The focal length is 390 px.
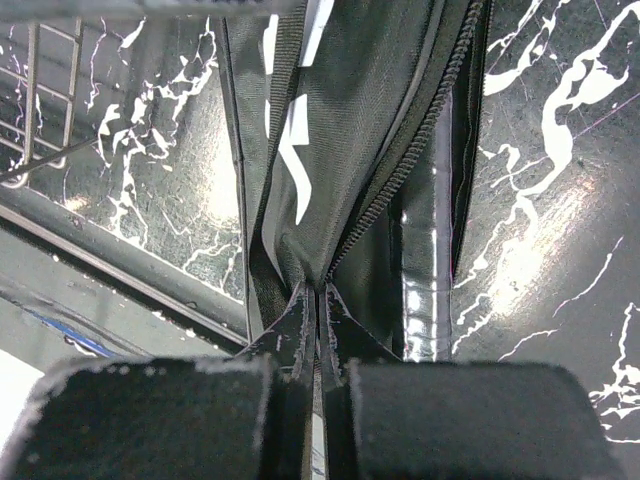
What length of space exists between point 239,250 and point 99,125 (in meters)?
0.11

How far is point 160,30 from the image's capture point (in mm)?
207

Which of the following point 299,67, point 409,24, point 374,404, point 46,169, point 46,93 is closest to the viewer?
point 374,404

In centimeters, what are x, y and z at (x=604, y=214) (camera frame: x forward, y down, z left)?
(19.2, -1.5, -13.9)

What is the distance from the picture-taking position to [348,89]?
0.11 meters

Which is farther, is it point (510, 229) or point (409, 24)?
point (510, 229)

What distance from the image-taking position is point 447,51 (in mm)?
104

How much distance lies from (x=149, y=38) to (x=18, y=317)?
0.25 m

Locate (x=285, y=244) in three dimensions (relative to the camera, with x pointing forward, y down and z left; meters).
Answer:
(0.148, 0.000, 0.014)

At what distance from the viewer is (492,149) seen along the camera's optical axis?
0.19 metres

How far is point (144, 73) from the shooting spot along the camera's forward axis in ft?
0.71

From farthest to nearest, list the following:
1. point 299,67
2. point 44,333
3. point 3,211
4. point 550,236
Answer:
point 44,333
point 3,211
point 550,236
point 299,67

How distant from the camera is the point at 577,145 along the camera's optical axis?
183 millimetres

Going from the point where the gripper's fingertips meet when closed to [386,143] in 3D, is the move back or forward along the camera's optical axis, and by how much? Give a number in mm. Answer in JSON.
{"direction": "back", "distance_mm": 38}

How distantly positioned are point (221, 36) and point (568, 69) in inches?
6.54

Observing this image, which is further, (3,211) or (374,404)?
(3,211)

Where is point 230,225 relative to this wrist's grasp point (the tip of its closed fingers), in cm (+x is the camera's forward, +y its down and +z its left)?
(9.2, -3.1, 5.6)

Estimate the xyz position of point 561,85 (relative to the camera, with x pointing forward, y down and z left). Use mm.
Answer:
(176, -72, -108)

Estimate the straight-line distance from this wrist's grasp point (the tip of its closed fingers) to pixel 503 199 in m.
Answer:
0.12

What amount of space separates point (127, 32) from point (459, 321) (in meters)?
0.25

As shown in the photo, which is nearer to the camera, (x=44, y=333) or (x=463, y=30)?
(x=463, y=30)

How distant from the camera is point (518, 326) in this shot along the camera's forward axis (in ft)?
0.73

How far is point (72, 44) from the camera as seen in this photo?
0.722 feet

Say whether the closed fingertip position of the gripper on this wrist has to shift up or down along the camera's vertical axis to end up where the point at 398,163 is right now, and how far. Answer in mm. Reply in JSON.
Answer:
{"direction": "up", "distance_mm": 43}

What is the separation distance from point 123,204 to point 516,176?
0.769ft

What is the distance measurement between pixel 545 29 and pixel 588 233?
0.10 metres

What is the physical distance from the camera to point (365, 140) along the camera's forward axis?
11.2cm
